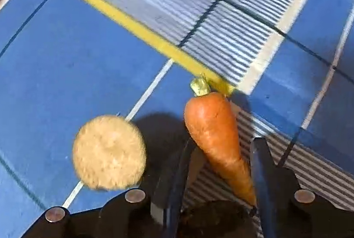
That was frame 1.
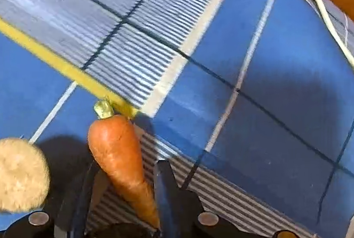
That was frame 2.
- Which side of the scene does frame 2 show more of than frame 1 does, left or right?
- right
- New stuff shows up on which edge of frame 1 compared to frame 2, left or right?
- left
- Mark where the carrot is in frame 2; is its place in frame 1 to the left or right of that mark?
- right
